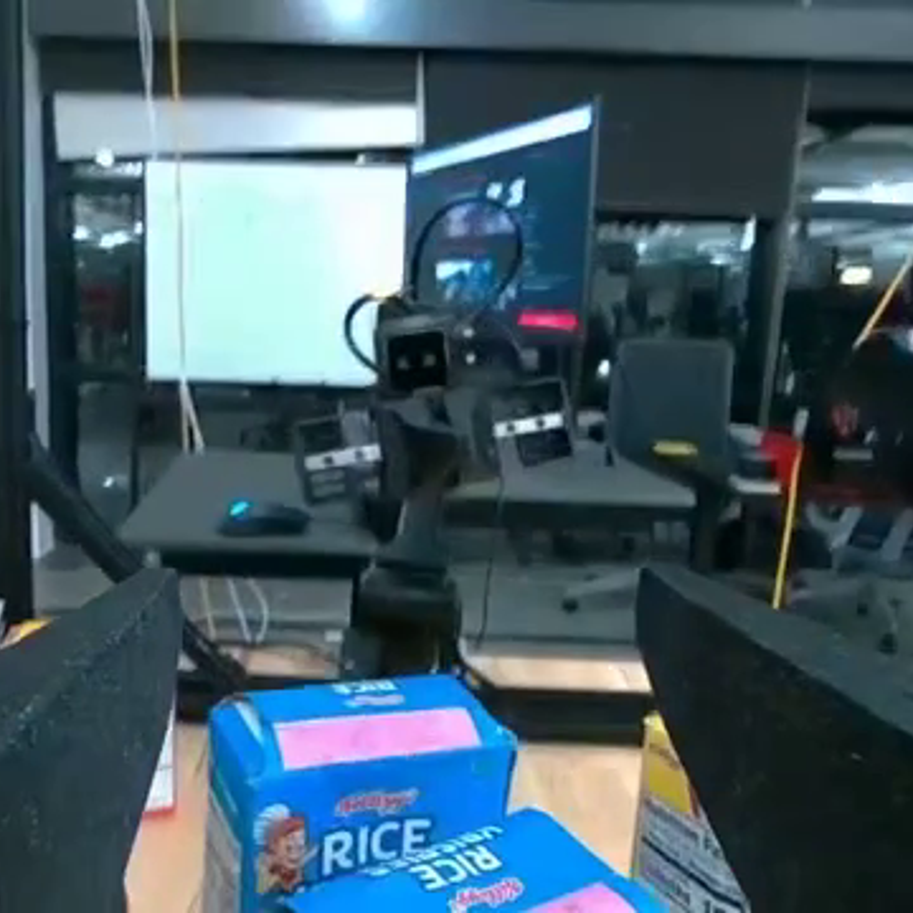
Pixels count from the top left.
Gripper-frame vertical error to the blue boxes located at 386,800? down 10.1 centimeters
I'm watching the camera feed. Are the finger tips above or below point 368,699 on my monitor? above
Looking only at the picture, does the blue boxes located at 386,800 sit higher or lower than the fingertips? lower
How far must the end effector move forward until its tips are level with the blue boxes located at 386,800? 7.1 centimeters
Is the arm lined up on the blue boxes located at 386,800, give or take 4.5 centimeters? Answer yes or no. no
